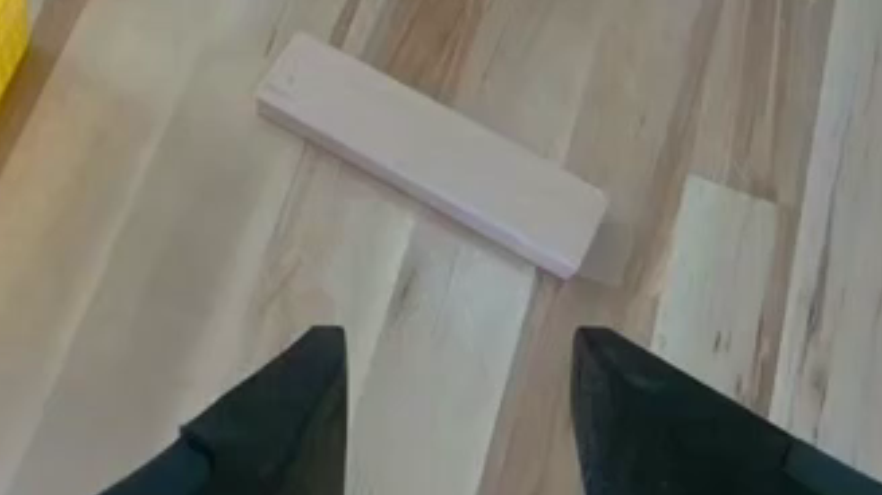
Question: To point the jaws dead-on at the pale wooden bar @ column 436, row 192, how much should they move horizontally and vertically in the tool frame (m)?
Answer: right by 0.003m, then down by 0.035m

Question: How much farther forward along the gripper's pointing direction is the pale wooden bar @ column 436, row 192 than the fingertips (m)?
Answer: around 0.179m

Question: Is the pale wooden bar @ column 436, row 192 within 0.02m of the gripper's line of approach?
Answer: no

